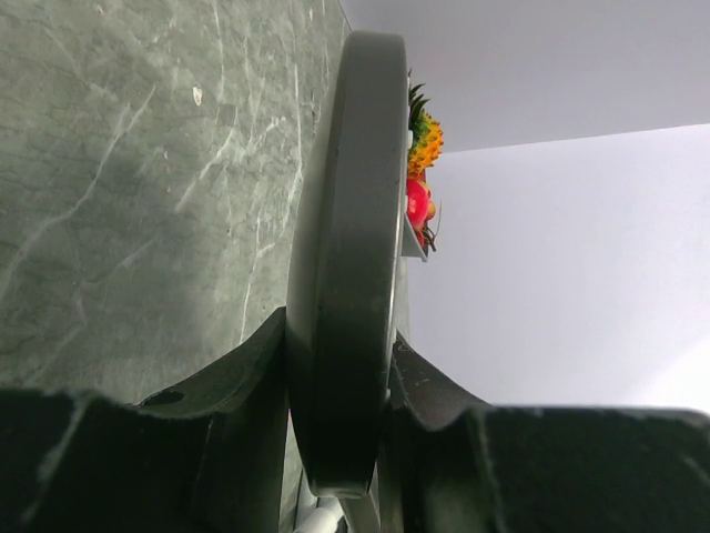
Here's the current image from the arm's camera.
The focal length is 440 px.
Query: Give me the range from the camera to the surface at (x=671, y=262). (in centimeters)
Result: ~88 centimeters
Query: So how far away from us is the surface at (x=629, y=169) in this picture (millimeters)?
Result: ~924 millimeters
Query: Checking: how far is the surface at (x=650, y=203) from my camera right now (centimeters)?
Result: ~91 centimeters
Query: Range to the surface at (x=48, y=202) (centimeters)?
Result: ~14 centimeters
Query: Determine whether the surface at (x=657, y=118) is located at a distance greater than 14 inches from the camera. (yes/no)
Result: yes
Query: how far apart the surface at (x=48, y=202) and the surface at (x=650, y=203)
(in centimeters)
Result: ~106 centimeters
